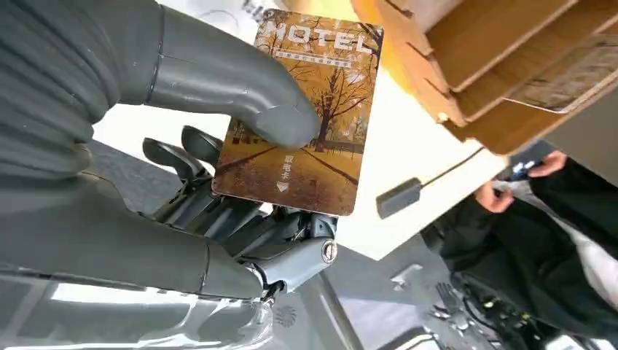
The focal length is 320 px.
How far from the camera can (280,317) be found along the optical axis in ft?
4.54

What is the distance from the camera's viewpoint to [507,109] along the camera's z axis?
201 millimetres

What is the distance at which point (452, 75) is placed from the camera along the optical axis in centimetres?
17.6

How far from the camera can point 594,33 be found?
169mm

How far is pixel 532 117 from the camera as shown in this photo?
0.633 ft

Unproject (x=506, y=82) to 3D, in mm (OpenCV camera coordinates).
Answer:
(114, -55, 181)

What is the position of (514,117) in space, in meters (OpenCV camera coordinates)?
(0.130, -0.038, 0.198)

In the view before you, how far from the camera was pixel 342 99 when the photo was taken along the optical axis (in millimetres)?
125

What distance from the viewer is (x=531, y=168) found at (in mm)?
598

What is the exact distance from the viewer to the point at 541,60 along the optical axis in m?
0.18

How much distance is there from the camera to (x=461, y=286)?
1.95 meters

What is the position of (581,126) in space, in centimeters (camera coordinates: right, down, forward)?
(29.5, -5.5, 33.8)
